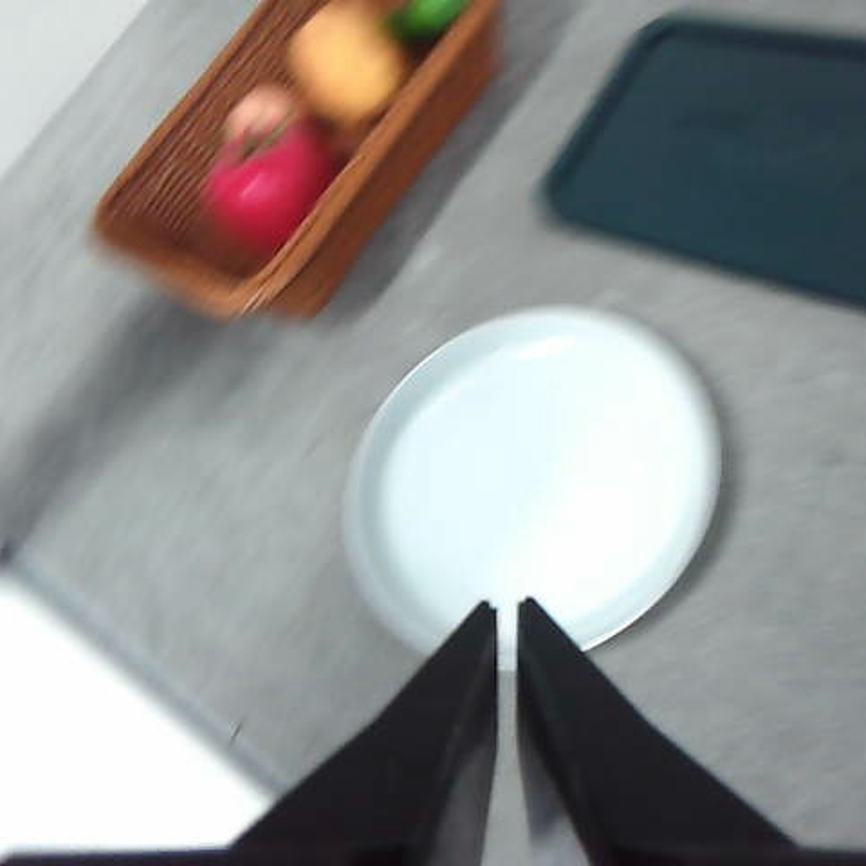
jaw tip to the tomato distance: 17.4in
the plate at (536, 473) approach-axis distance ahead of gripper: 10.5in
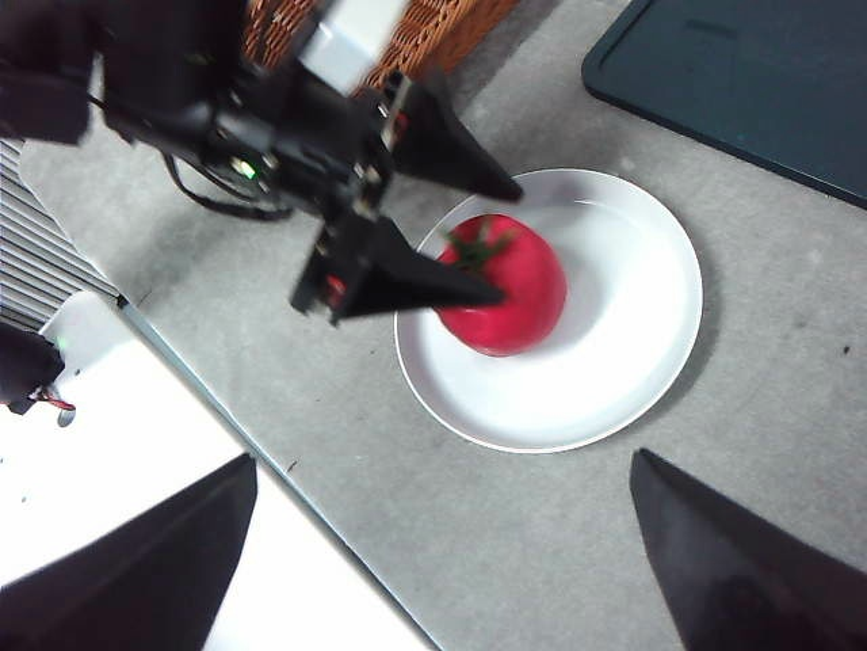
jaw tip to the plate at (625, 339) distance: 10.0in
the tomato approach-axis distance ahead of gripper: 8.1in
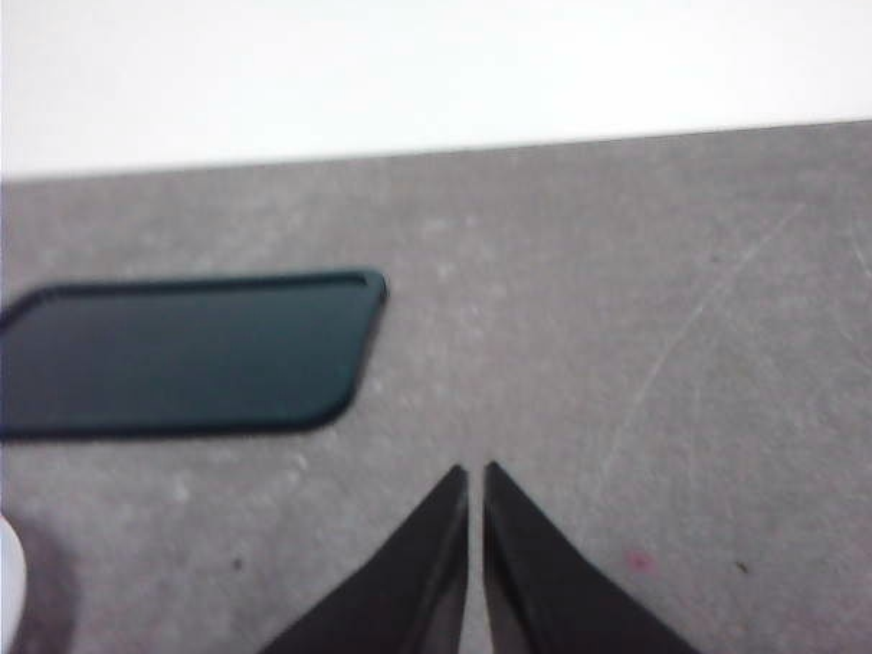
jaw tip to the dark flat tray at (186, 353) distance: 12.6in
